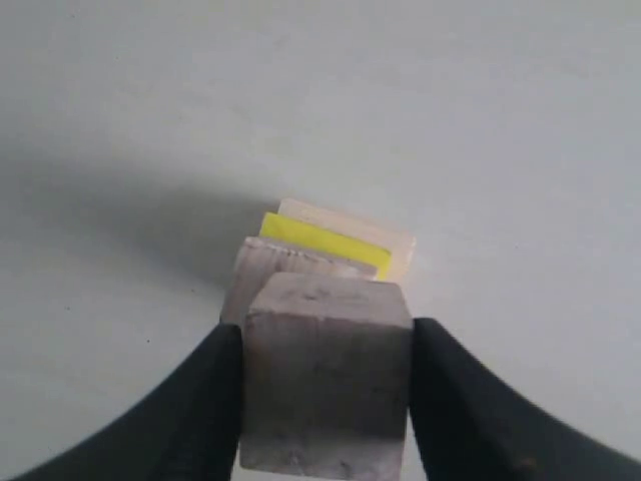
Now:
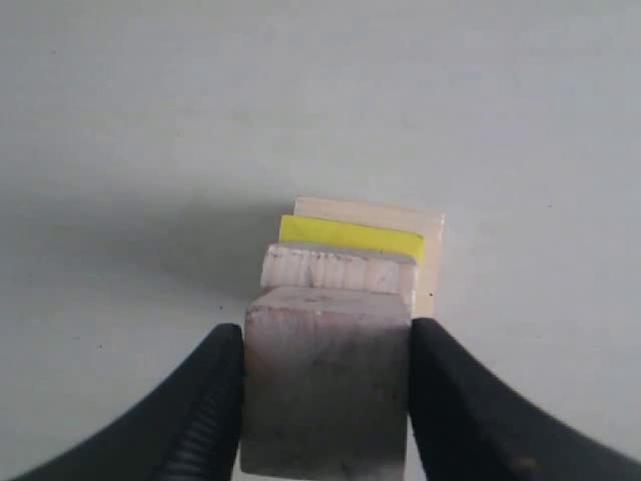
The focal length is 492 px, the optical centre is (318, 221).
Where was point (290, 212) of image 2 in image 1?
[275, 211]
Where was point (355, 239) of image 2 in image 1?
[327, 245]
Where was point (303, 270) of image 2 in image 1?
[274, 263]
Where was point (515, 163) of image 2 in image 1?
[489, 201]
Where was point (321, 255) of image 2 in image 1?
[291, 252]
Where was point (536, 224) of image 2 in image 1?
[499, 261]
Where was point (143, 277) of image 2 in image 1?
[121, 248]
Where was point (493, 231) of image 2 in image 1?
[459, 261]
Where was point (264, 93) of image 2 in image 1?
[268, 94]
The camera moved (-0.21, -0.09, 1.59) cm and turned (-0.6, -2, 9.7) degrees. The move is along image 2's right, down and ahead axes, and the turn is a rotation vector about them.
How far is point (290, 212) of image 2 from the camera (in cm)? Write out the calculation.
In image 1: (275, 211)
Lens distortion: small
With the camera's turn undone = (275, 211) rotated by (0.6, 2, -9.7) degrees = (291, 212)
Disparity in x = 291 − 290 = 1 px, too small to triangulate
Depth ≈ 35.0 cm
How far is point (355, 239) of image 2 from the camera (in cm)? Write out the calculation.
In image 1: (327, 245)
Lens distortion: small
With the camera's turn undone = (327, 245) rotated by (0.6, 2, -9.7) degrees = (348, 237)
Disparity in x = 348 − 355 = -7 px, too small to triangulate
Depth ≈ 20.3 cm
